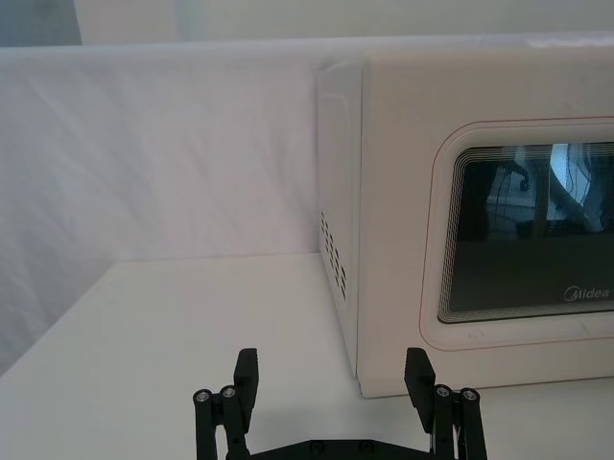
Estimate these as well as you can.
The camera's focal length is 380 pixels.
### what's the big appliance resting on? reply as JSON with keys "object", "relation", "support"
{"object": "microwave", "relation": "on", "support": "white table"}

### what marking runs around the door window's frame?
a thin red outline

### Can you measure the surface at (575, 29) to the white cloth backdrop at (172, 163)?
26.0 inches

### Can you tell how far the surface at (402, 434) is from the camera?
11.0 inches

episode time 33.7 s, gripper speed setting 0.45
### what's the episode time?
33.7 s

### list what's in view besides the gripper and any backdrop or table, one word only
microwave

